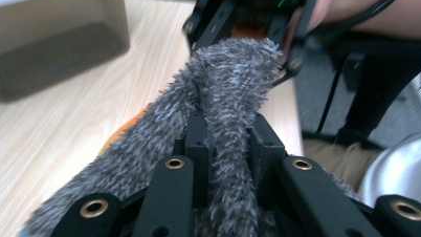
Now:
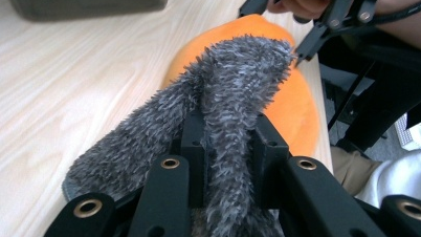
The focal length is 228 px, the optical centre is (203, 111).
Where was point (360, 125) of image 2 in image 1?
[357, 111]
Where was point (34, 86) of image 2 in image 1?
[13, 172]
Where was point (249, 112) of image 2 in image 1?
moved
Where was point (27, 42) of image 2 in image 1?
[4, 126]
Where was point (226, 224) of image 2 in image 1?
moved
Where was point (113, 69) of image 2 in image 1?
[84, 134]
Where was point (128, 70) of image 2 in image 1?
[98, 131]
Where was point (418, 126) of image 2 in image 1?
out of view
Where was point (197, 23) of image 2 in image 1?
[162, 57]
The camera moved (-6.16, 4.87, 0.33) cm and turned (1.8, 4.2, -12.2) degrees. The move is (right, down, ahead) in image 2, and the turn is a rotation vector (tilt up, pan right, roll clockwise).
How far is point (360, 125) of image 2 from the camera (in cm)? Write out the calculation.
Same point in image 1: (357, 111)
Lens distortion: small
Corrected for the turn = (357, 111) rotated by (-1.8, -4.2, 12.2) degrees = (330, 147)
Shift in x = 330 - 360 = -30 px
Pixels from centre = 330 - 203 = 127 px
Depth = (focal length * move right - pixels from centre * move ahead) / shift = (228 * (-6.16) - 127 * 0.33) / (-30) = (-1404.48 - 41.91) / (-30) = -1446.39 / (-30) = 48.2 cm
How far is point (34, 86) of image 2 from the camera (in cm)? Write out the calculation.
Same point in image 1: (13, 172)
Lens distortion: small
Corrected for the turn = (13, 172) rotated by (-1.8, -4.2, 12.2) degrees = (-29, 137)
Shift in x = -29 - 34 = -63 px
Pixels from centre = -29 - 203 = -232 px
Depth = (focal length * move right - pixels from centre * move ahead) / shift = (228 * (-6.16) - (-232) * 0.33) / (-63) = (-1404.48 - (-76.56)) / (-63) = -1327.92 / (-63) = 21.1 cm
